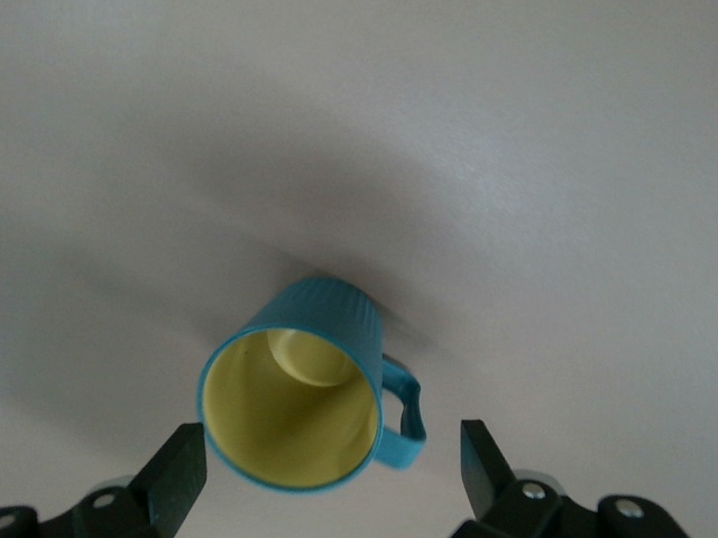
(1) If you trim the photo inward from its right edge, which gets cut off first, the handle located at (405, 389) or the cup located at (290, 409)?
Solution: The handle
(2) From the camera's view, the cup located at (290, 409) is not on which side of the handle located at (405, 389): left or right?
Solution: Right
